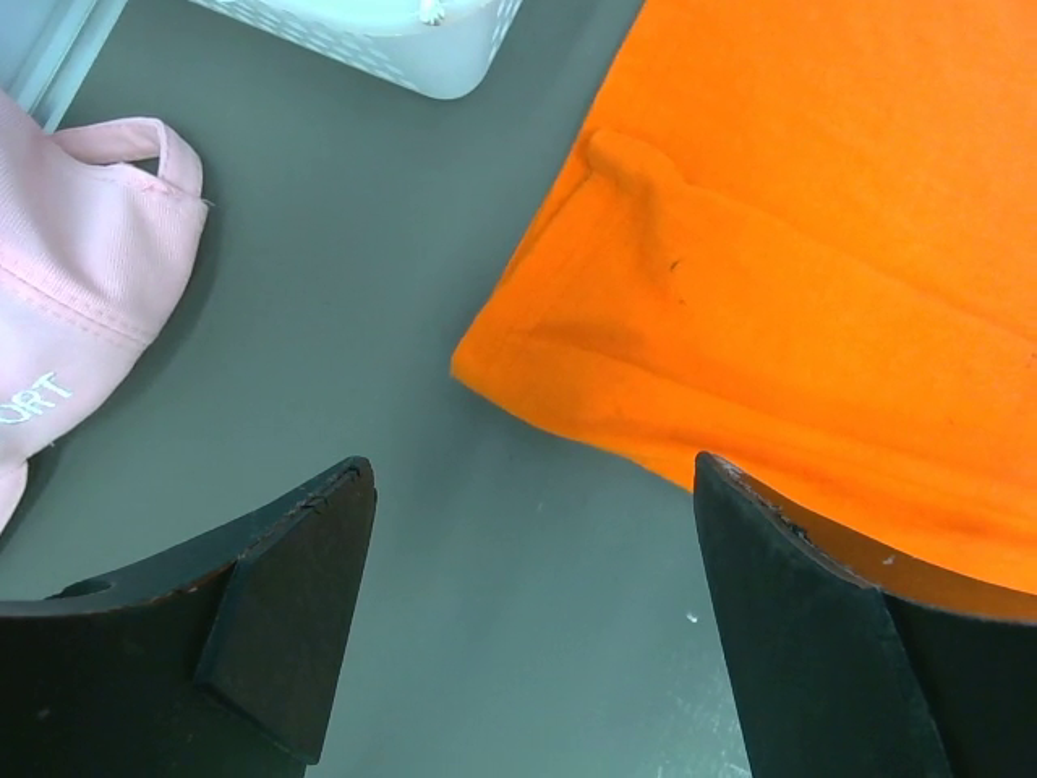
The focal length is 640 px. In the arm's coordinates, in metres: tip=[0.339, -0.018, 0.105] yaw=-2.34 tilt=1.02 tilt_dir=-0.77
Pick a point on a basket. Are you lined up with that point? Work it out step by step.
Basket: at (433, 47)
Going straight down, the gripper lands at: (535, 477)
Offset right in the image ≈ -0.030 m
Offset up in the image ≈ 0.129 m
Image right, in the arm's axes = (cos(yaw), sin(yaw)) = (cos(-2.34), sin(-2.34)) = (-0.696, -0.718)
Image up, in the arm's axes = (-sin(yaw), cos(yaw)) = (0.718, -0.696)
Move = offset right × image right + offset up × image up = -0.030 × (-0.696, -0.718) + 0.129 × (0.718, -0.696) = (0.114, -0.068) m
Goal = tip + move = (0.339, -0.018) + (0.114, -0.068) = (0.453, -0.086) m
Distance to move = √(0.114² + (-0.068)²) = 0.133 m
Lined up (within 0.02 m)? 0.133 ≥ 0.02, so no
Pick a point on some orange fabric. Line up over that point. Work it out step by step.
Orange fabric: at (772, 271)
Going straight down, the gripper lands at: (535, 477)
Offset right in the image ≈ 0.087 m
Offset up in the image ≈ 0.075 m
Image right, in the arm's axes = (cos(yaw), sin(yaw)) = (cos(-2.34), sin(-2.34)) = (-0.696, -0.718)
Image up, in the arm's axes = (-sin(yaw), cos(yaw)) = (0.718, -0.696)
Move = offset right × image right + offset up × image up = 0.087 × (-0.696, -0.718) + 0.075 × (0.718, -0.696) = (-0.007, -0.115) m
Goal = tip + move = (0.339, -0.018) + (-0.007, -0.115) = (0.332, -0.133) m
Distance to move = √((-0.007)² + (-0.115)²) = 0.115 m
Lined up before moving (within 0.02 m)? 0.115 ≥ 0.02, so no
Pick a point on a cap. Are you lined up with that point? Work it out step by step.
Cap: at (99, 234)
Going straight down, the gripper lands at: (535, 477)
Offset right in the image ≈ -0.146 m
Offset up in the image ≈ 0.081 m
Image right, in the arm's axes = (cos(yaw), sin(yaw)) = (cos(-2.34), sin(-2.34)) = (-0.696, -0.718)
Image up, in the arm's axes = (-sin(yaw), cos(yaw)) = (0.718, -0.696)
Move = offset right × image right + offset up × image up = -0.146 × (-0.696, -0.718) + 0.081 × (0.718, -0.696) = (0.160, 0.048) m
Goal = tip + move = (0.339, -0.018) + (0.160, 0.048) = (0.499, 0.030) m
Distance to move = √(0.160² + 0.048²) = 0.167 m
Lined up (within 0.02 m)? 0.167 ≥ 0.02, so no
